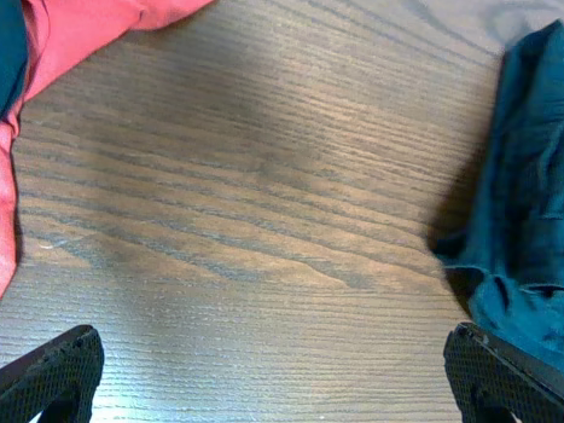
measured fingertip distance to the cloth at [77, 17]: 22 cm
the navy garment at [560, 233] offset from the jaw tips along pointing direction: 16 cm
the navy garment at [560, 233] left-right relation to gripper: Right
